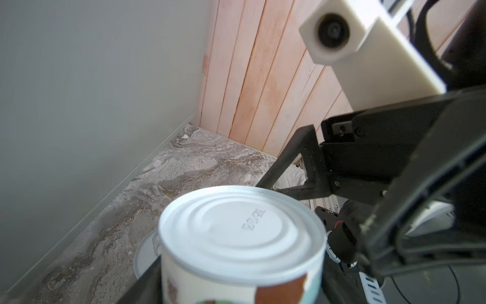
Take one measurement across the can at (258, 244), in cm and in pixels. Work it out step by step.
Actual size ≈ 6.3 cm
Edge pixels: (161, 244), (326, 244)
Size in the image = 326 - 161 = 165 px
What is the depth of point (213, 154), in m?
0.49
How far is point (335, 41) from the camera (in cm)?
10.5
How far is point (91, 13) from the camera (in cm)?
17.9
